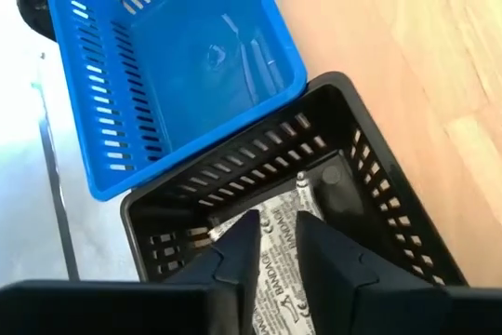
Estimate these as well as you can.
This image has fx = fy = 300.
Query: How far vertically does the packet at <282, 251> sit from the gripper's forward line, in the gripper's own frame? Give it in centimeters. Roughly is fine. Return JSON. Count up as positive.
Result: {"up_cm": -4}
Query: In gripper-forward terms, how far away is the packet at <282, 251> from the tips? Give it in centimeters. Roughly is fine. Return JSON.
Result: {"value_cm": 3}
